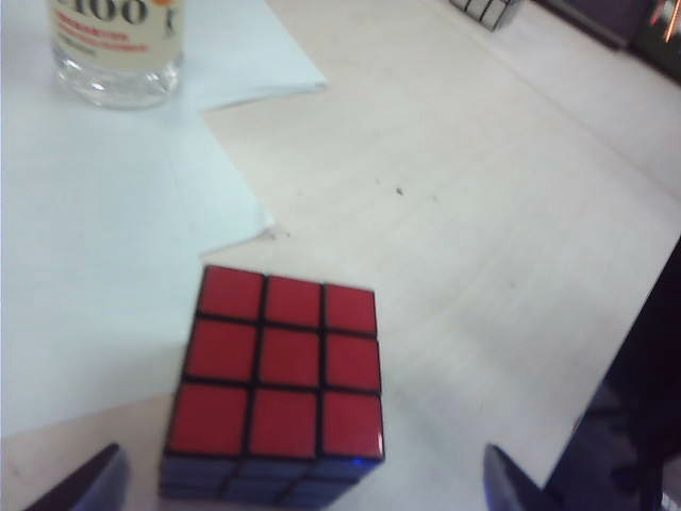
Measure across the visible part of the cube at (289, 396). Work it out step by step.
Physical span ≈ 5.6 cm
Endpoints: (179, 380), (381, 411)
Span in the image = √((381 - 179)² + (411 - 380)²) = 204 px
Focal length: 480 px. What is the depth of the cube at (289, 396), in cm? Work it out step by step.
Depth = focal length × physical span / span in the image = 480 × 5.6 / 204 = 13.2 cm
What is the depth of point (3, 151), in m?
0.22
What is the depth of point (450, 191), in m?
0.31
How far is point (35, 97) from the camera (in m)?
0.24
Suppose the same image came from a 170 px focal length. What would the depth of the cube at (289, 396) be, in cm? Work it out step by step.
Depth = focal length × physical span / span in the image = 170 × 5.6 / 204 = 4.7 cm
